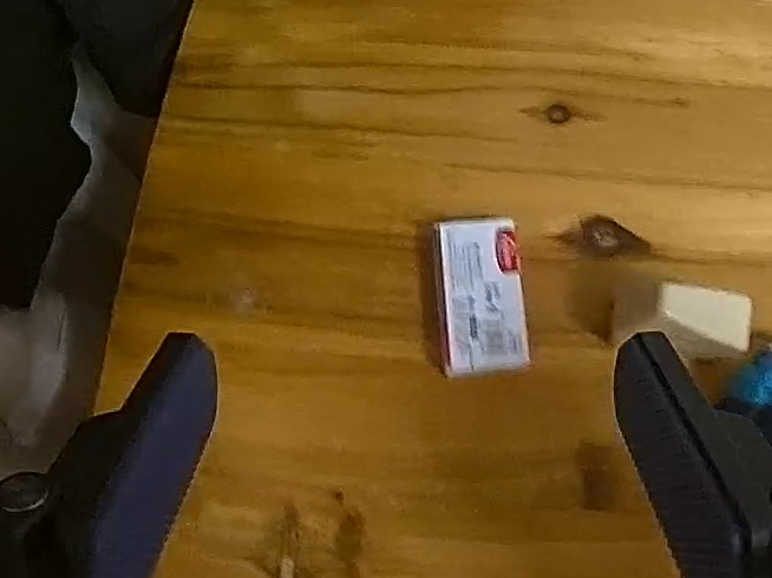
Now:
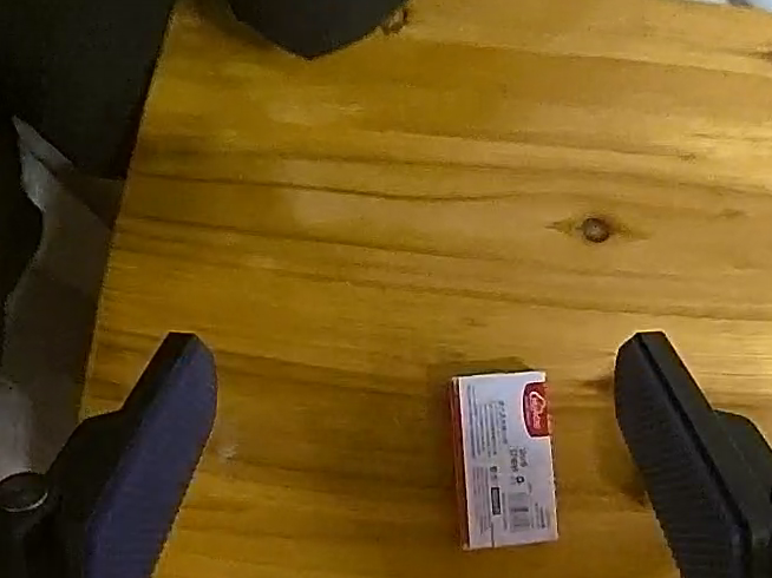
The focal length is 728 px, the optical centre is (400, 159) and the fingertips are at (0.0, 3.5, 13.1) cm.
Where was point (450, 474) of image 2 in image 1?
[435, 311]
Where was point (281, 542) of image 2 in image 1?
[285, 377]
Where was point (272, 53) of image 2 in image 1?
out of view
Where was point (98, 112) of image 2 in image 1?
[148, 30]
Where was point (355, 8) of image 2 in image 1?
out of view
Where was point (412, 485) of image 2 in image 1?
[401, 322]
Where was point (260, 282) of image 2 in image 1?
[275, 162]
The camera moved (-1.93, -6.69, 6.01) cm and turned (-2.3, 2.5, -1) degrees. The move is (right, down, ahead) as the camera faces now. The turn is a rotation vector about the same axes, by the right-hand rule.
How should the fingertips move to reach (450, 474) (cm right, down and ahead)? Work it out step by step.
In image 1: (435, 311)
Lens distortion: too large to triangulate
Depth by eye ≈ 26.6 cm
Right of the camera ≈ 2.0 cm
Down from the camera ≈ 12.4 cm
From the fingertips = (right, down, depth) - fingertips = (2.0, 12.4, 26.6) - (0.0, 3.5, 13.1) = (2.0, 8.9, 13.5) cm
Would the fingertips close on that exact spot? no
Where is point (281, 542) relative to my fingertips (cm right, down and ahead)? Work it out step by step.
In image 1: (285, 377)
Lens distortion: too large to triangulate
Depth by eye ≈ 25.8 cm
Right of the camera ≈ -4.7 cm
Down from the camera ≈ 15.3 cm
From the fingertips = (right, down, depth) - fingertips = (-4.7, 15.3, 25.8) - (0.0, 3.5, 13.1) = (-4.7, 11.8, 12.7) cm
Would the fingertips close on that exact spot? no
